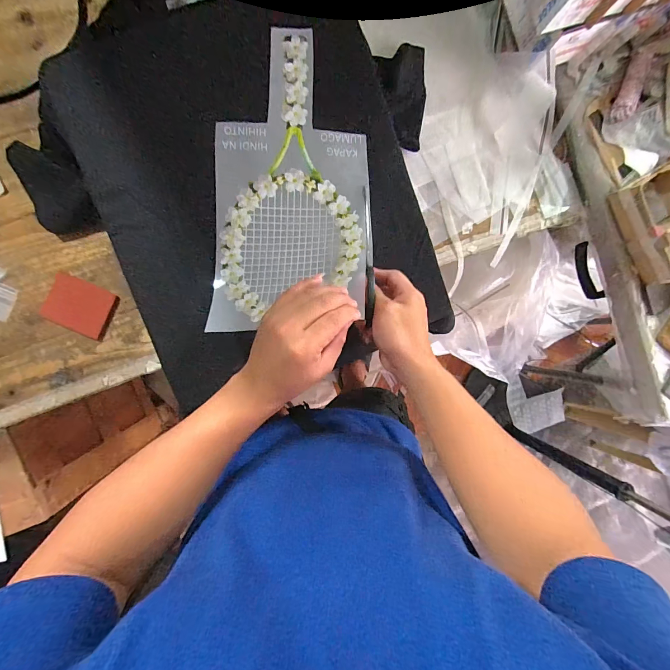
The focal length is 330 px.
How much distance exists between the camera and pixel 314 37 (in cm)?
41.6

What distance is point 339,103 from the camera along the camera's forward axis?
1.393 ft

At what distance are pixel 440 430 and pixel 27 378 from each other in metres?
0.630

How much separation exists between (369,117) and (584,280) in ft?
1.964

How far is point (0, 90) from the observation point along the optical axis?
0.493 m

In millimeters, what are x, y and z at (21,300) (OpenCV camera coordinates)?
(-491, -54, 515)

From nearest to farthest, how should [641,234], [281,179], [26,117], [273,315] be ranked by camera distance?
[273,315] → [281,179] → [26,117] → [641,234]

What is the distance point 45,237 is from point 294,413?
47.0 centimetres

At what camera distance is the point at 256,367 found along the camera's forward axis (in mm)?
328

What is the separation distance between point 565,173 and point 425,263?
1.292 ft

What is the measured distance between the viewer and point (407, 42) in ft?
1.773

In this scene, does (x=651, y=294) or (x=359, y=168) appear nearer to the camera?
(x=359, y=168)

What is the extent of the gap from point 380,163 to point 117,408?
0.930 metres

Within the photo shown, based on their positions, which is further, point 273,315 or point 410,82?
point 410,82

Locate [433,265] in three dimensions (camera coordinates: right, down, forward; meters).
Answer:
(0.135, -0.096, 0.453)

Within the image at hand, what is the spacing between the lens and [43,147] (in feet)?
1.635

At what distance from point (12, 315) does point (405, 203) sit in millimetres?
625

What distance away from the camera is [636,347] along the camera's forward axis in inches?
24.25

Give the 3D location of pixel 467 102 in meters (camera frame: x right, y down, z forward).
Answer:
(0.230, -0.404, 0.570)

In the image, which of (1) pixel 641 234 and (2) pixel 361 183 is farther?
(1) pixel 641 234

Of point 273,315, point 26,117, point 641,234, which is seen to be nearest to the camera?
point 273,315

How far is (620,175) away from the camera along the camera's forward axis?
1.881 feet

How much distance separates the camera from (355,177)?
1.413 ft
